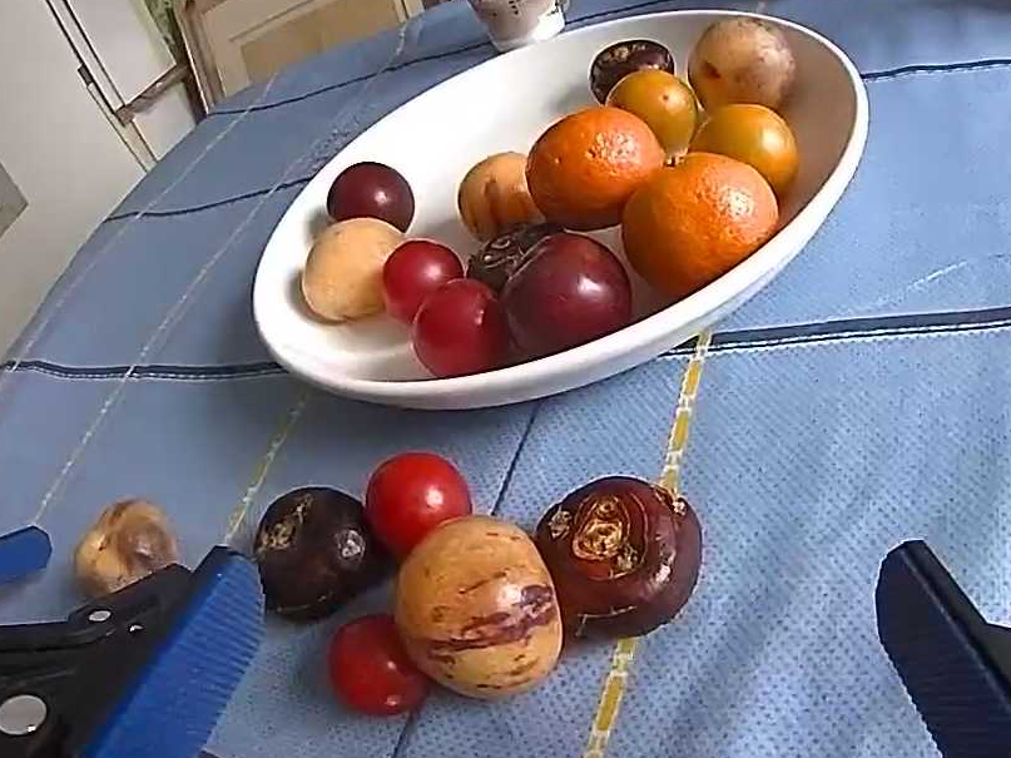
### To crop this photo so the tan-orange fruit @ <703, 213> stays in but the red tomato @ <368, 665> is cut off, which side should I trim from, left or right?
left

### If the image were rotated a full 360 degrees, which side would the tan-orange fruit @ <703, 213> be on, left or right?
right

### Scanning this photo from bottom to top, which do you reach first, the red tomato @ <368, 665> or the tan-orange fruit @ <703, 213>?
the red tomato

